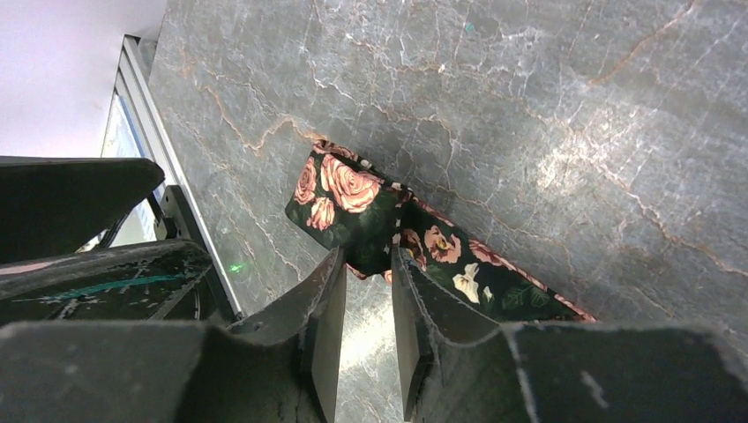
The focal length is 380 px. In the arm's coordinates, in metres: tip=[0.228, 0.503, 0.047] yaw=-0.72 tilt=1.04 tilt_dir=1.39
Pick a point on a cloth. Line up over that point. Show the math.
Cloth: at (359, 211)
Where the gripper would land: (369, 255)
Offset right in the picture ≈ -0.005 m
Offset up in the picture ≈ 0.017 m
Picture right, in the arm's axes = (cos(yaw), sin(yaw)) = (cos(-0.72), sin(-0.72)) = (0.752, -0.659)
Picture up, in the arm's axes = (-sin(yaw), cos(yaw)) = (0.659, 0.752)
Move = offset right * picture right + offset up * picture up = -0.005 * (0.752, -0.659) + 0.017 * (0.659, 0.752) = (0.007, 0.016) m
Goal = tip + move = (0.228, 0.503) + (0.007, 0.016) = (0.235, 0.519) m
Length of the move = sqrt(0.007^2 + 0.016^2) = 0.017 m
Already lined up (within 0.02 m)? 0.017 < 0.02, so yes
